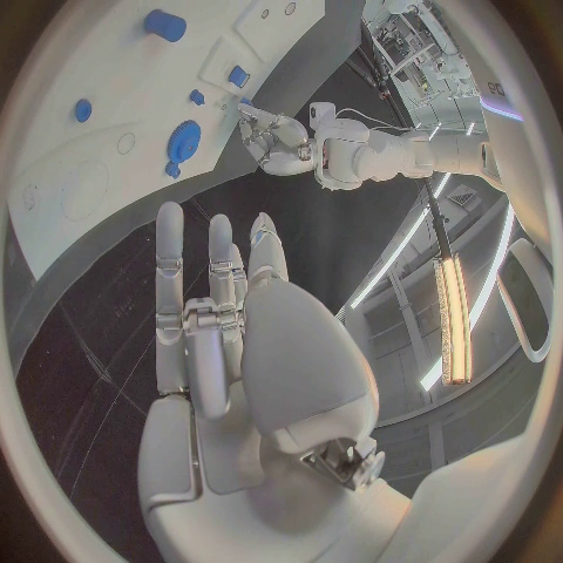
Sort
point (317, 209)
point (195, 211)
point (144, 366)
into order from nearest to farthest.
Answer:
point (144, 366)
point (195, 211)
point (317, 209)

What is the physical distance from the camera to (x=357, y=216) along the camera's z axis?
111.4 centimetres

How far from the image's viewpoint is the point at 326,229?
1.163 metres

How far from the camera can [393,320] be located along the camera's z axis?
2348 millimetres

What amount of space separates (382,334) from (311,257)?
2297mm

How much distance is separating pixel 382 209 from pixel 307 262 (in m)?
0.743

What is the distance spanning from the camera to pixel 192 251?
83.8 centimetres

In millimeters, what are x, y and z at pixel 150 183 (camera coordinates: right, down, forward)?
(-203, -126, 189)

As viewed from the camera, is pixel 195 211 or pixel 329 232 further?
pixel 329 232

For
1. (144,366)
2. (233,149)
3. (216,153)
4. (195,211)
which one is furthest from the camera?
(195,211)

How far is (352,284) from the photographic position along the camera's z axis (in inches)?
53.11

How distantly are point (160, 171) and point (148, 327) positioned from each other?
0.627 meters

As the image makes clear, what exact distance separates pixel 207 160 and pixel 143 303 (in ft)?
2.008

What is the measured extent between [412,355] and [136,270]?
11.397ft

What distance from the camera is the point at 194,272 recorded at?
32.39 inches

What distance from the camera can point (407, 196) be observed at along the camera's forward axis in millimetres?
1026

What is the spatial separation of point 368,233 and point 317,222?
46.5 cm

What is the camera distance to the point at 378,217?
43.71 inches

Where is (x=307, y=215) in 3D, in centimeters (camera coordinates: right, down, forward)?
(23.9, -39.1, 112.4)

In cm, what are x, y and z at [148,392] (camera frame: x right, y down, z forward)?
(-54.6, 38.4, 47.8)

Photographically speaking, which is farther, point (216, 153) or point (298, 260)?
point (298, 260)

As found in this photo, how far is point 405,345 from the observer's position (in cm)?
211.1

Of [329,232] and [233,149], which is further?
[329,232]
